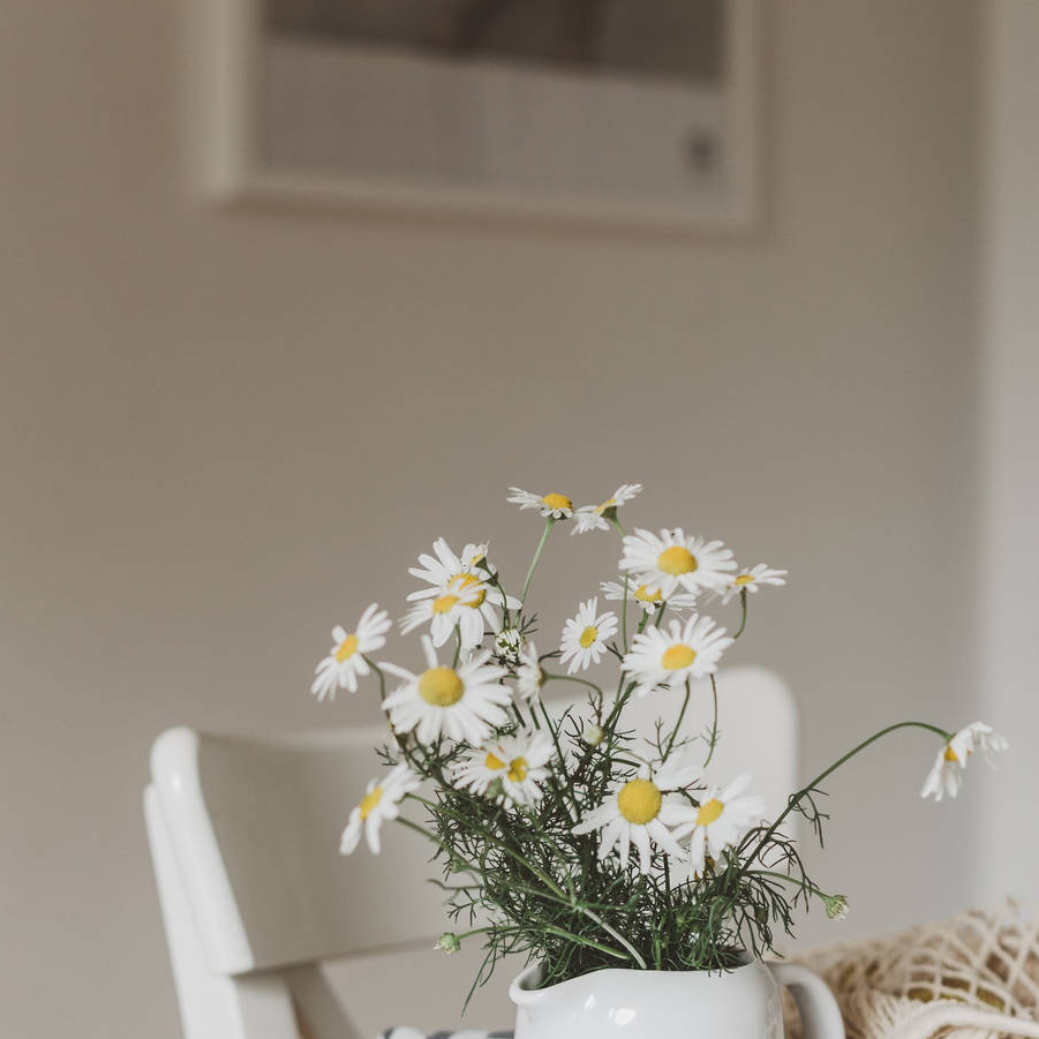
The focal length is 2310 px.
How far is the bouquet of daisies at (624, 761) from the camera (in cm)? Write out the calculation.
Edge pixels: (441, 540), (837, 918)
Actual span ≈ 17.5 cm
Apparent span = sqrt((837 - 441)^2 + (918 - 540)^2) = 547 px
Depth = focal length * actual span / apparent span = 2310 * 17.5 / 547 = 73.9 cm
